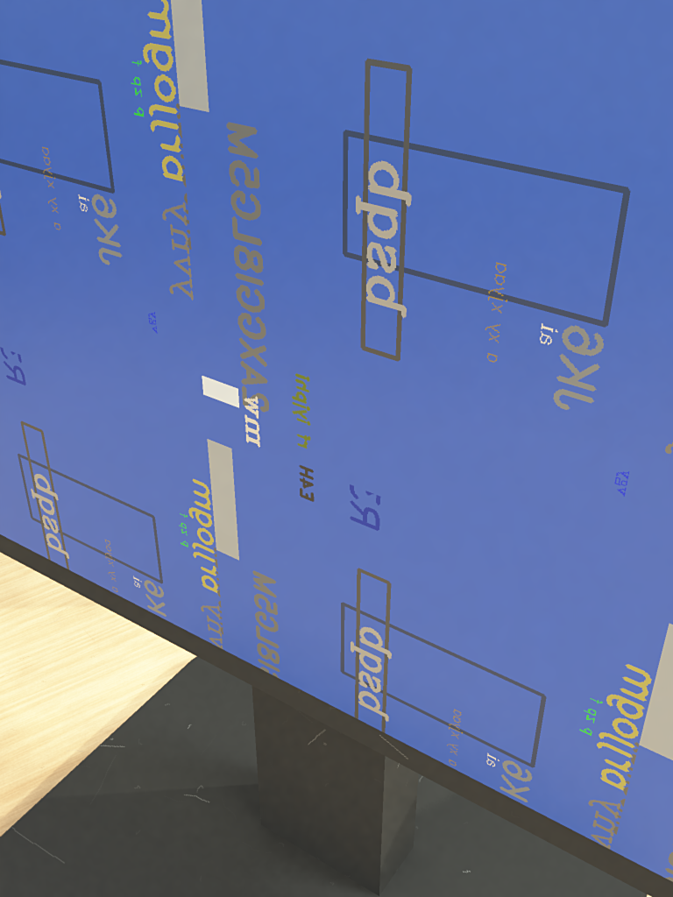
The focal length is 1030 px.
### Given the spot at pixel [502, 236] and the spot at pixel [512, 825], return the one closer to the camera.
The spot at pixel [502, 236] is the nearer one.

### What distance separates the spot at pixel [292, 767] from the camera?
Depth: 37.3 centimeters.

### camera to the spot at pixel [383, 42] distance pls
I'd say 20.5 centimeters.

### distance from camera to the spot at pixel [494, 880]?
Roughly 38.6 centimeters from the viewpoint.

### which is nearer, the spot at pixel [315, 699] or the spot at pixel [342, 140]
The spot at pixel [342, 140] sits closer.

